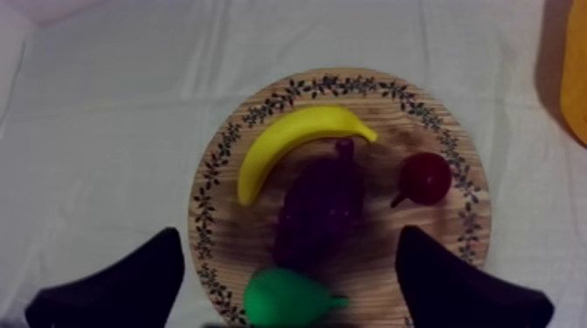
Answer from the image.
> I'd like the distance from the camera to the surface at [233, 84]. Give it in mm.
382mm
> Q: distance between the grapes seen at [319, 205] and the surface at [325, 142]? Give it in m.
0.084m
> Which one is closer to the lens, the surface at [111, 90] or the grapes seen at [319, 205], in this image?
The grapes seen at [319, 205]
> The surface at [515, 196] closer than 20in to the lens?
Yes
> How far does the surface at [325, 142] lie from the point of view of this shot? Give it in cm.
34.5cm
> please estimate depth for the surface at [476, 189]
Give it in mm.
296mm
